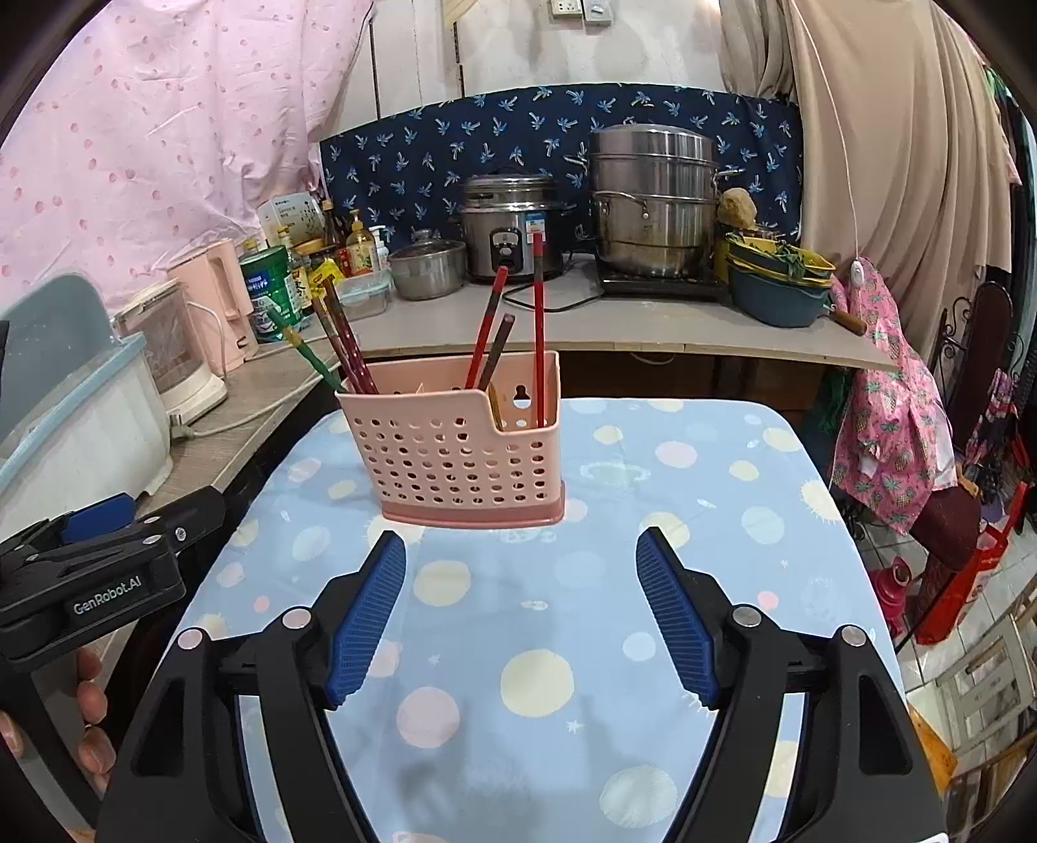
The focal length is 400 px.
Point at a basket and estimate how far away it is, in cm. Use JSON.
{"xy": [441, 463], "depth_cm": 33.2}
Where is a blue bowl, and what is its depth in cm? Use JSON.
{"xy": [783, 305], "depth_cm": 61.0}
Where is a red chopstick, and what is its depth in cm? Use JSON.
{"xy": [502, 270], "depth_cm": 30.0}
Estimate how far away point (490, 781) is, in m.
0.187
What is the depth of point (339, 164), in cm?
95.1
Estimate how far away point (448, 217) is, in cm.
106.7
